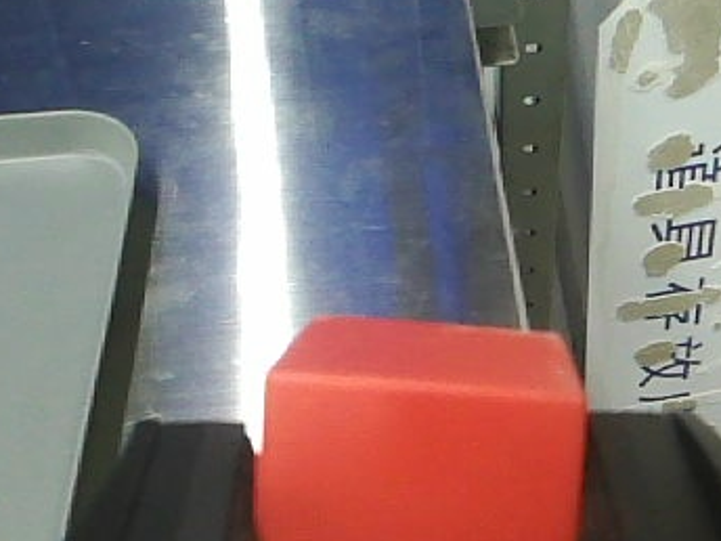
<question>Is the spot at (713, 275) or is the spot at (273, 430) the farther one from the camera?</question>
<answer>The spot at (713, 275)</answer>
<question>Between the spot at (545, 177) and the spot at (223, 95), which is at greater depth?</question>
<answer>The spot at (545, 177)</answer>
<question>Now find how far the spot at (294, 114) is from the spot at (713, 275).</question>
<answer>0.678m</answer>
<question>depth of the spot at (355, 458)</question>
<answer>0.098m</answer>
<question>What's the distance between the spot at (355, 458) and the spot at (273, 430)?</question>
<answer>0.008m</answer>
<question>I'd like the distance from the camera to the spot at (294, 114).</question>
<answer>0.425m</answer>
